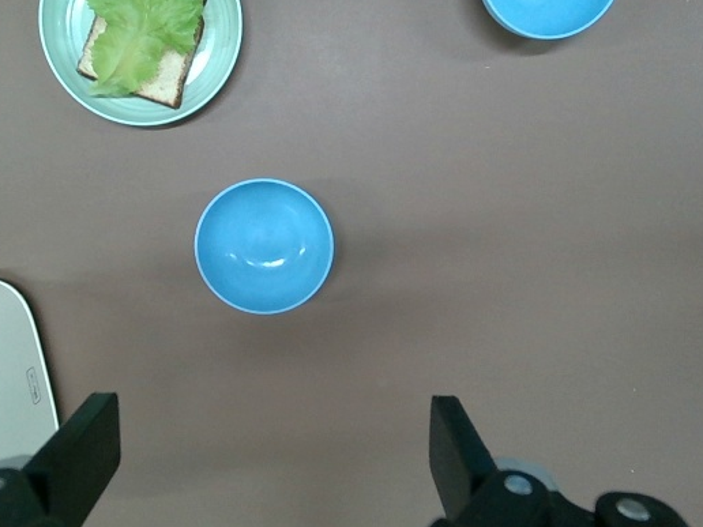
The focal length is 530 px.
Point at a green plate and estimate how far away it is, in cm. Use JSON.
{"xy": [66, 17], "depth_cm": 52.7}
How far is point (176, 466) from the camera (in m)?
0.596
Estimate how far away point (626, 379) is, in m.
0.583
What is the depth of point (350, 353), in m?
0.580
